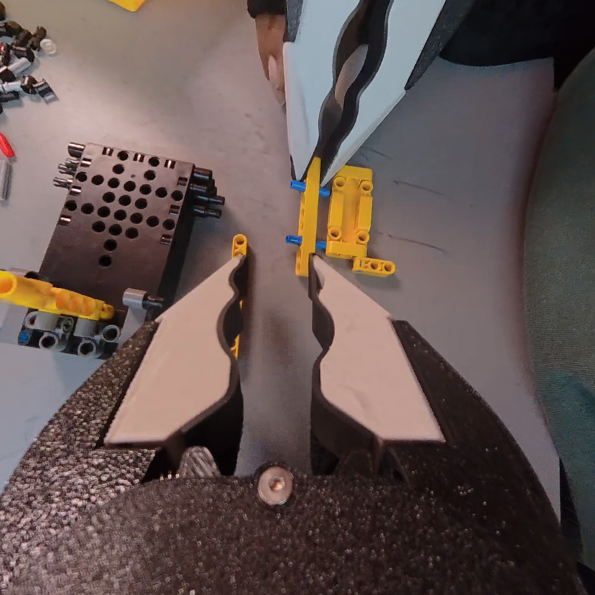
Prompt: Could you work out the distance between the surface at <390, 359> and the surface at <570, 394>?
A: 3.9 inches B: 2.8 inches C: 2.0 inches D: 5.5 inches
Response: D

Prompt: Could you work out the distance between the surface at <506, 126> and the surface at <276, 380>?
A: 12.8 inches B: 8.9 inches
Response: B

Prompt: Could you work out the distance between the surface at <207, 377> and the surface at <491, 259>?
A: 3.6 inches B: 5.1 inches C: 7.4 inches
Response: C

Prompt: So how far away from us is the surface at <570, 394> in this picture?
A: 11.9 inches B: 3.4 inches C: 1.8 inches D: 6.4 inches
Response: D

Prompt: Say the depth of the surface at <294, 559>.
A: 1.8 inches B: 0.8 inches
Response: A

Prompt: Can you tell how far the surface at <390, 359> is from the camera?
A: 3.3 inches B: 11.9 inches C: 1.7 inches D: 6.3 inches
Response: A

